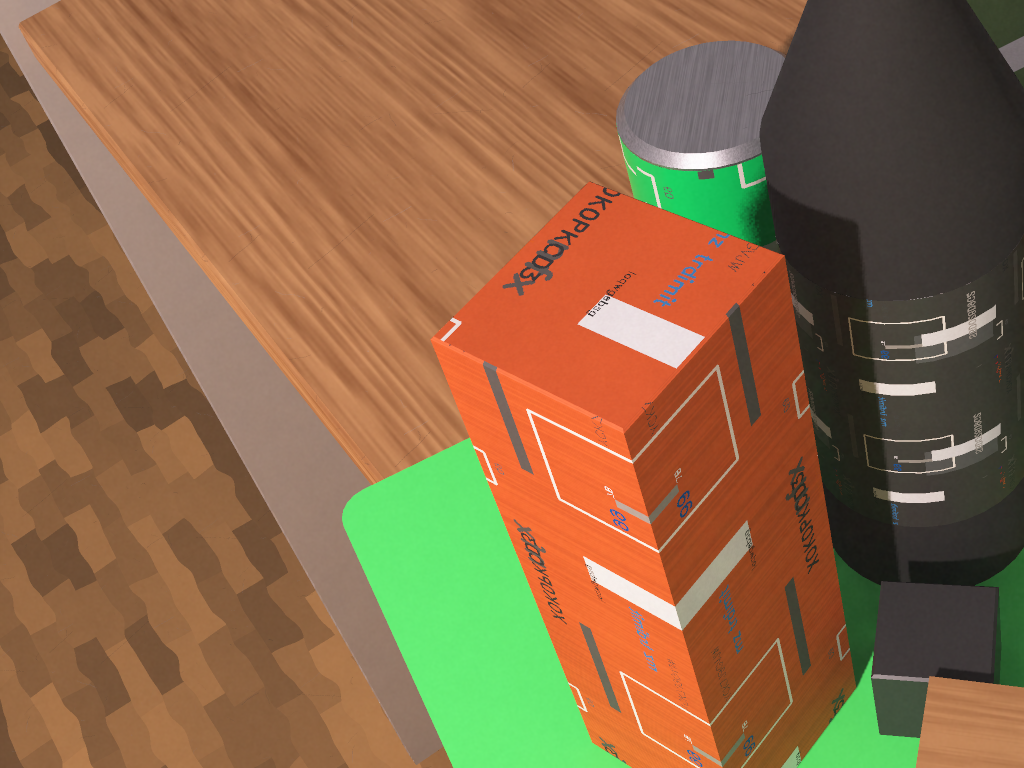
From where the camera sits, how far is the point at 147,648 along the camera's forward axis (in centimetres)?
183.5

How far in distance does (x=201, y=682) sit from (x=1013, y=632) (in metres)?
1.341

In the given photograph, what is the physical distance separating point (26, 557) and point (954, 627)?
1.617m

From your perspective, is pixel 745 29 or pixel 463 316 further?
pixel 745 29

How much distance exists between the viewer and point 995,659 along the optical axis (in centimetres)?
52.5

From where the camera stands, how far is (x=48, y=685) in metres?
1.834

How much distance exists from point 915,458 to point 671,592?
130mm

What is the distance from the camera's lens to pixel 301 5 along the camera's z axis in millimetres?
944

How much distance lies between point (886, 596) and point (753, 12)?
391 millimetres

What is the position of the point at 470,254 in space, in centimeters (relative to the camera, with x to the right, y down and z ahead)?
(-1.9, -6.0, 76.7)

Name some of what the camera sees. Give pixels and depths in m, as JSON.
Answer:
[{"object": "box", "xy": [660, 481], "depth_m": 0.413}]

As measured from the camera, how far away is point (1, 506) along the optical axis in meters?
2.041

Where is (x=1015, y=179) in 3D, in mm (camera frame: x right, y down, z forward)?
(141, -57, 463)

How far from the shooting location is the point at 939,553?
56.7cm

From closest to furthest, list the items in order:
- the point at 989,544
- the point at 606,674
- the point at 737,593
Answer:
the point at 737,593, the point at 606,674, the point at 989,544

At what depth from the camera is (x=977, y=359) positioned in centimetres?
50.1

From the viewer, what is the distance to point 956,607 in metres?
0.536

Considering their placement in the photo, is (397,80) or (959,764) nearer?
(959,764)
